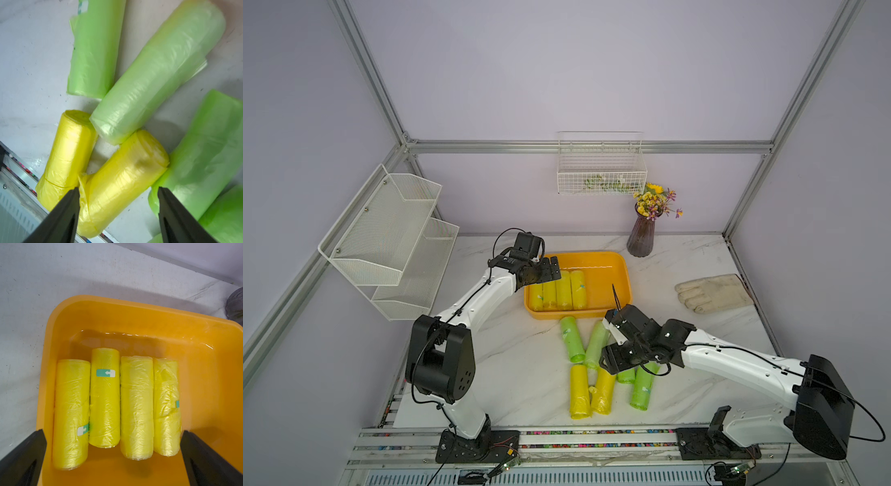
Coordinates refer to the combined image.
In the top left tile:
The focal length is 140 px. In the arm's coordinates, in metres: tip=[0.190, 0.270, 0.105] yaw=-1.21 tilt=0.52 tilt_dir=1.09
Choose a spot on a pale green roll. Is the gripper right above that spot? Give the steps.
Pale green roll: pixel (156, 69)
Where the gripper would land: (133, 170)
Error right in the picture ~ 0.019 m
Error up in the picture ~ 0.089 m
Picture right, in the arm's axes = (cos(yaw), sin(yaw)) = (cos(-1.21), sin(-1.21)) = (0.353, -0.936)
Picture up, in the arm's axes = (-sin(yaw), cos(yaw)) = (0.936, 0.353)
Move = error right * picture right + error up * picture up = 0.019 * (0.353, -0.936) + 0.089 * (0.936, 0.353) = (0.090, 0.014) m
Goal = tip + move = (0.190, 0.270) + (0.090, 0.014) = (0.280, 0.284) m
Distance to move = sqrt(0.090**2 + 0.014**2) = 0.091 m
Lined up (within 0.02 m)? 0.091 >= 0.02, so no
